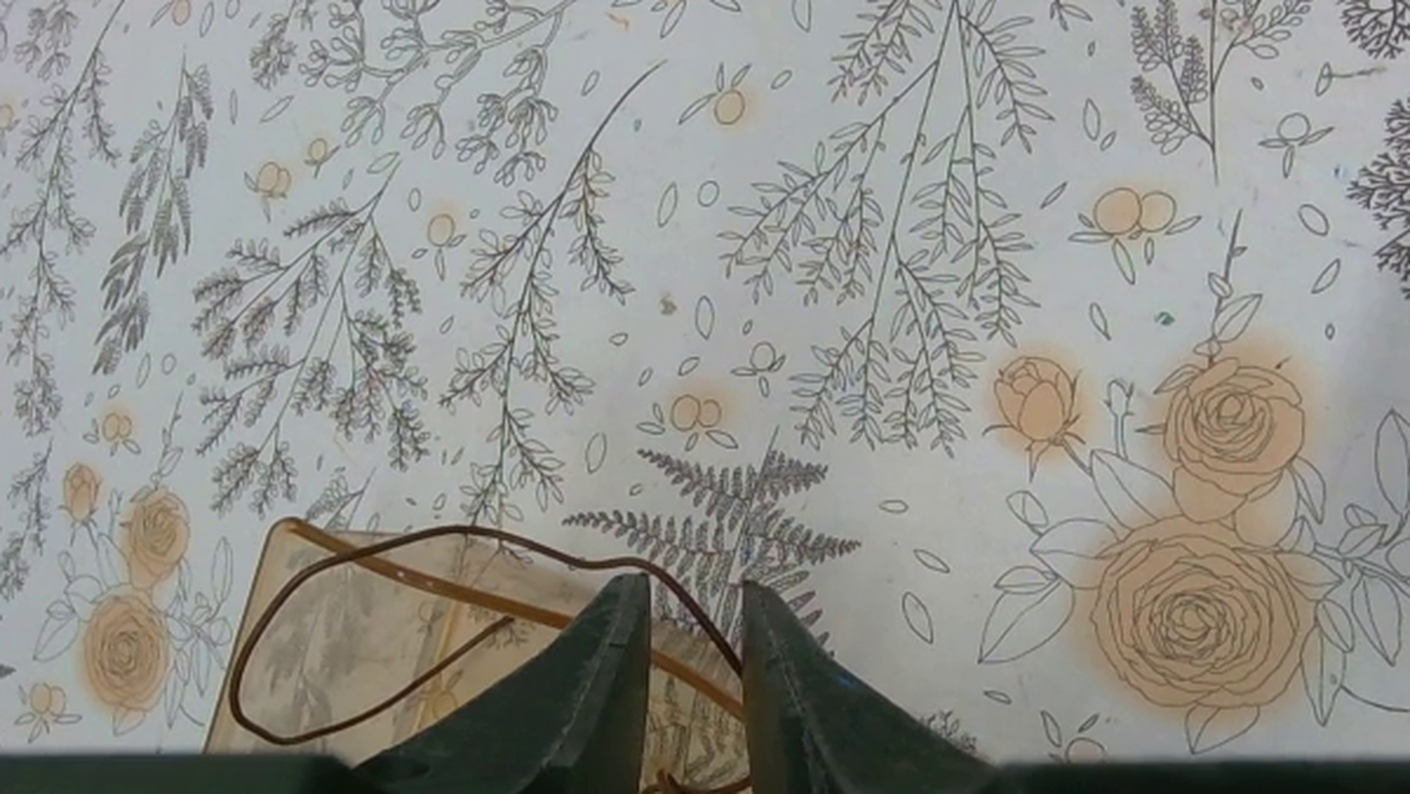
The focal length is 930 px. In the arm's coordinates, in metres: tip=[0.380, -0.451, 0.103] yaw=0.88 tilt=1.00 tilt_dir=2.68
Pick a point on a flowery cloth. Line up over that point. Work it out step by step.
Flowery cloth: pixel (981, 283)
Going straight down, the gripper lands at: (806, 591)
Offset right in the image ≈ 0.042 m
Offset up in the image ≈ 0.070 m
Image right, in the arm's axes = (cos(yaw), sin(yaw)) = (cos(0.88), sin(0.88)) = (0.637, 0.771)
Image up, in the arm's axes = (-sin(yaw), cos(yaw)) = (-0.771, 0.637)
Move = offset right · image right + offset up · image up = 0.042 · (0.637, 0.771) + 0.070 · (-0.771, 0.637) = (-0.027, 0.077) m
Target = tip + move = (0.380, -0.451) + (-0.027, 0.077) = (0.353, -0.374) m
Length of the move = √((-0.027)² + 0.077²) = 0.082 m
Lined up already (within 0.02 m)? 0.082 ≥ 0.02, so no
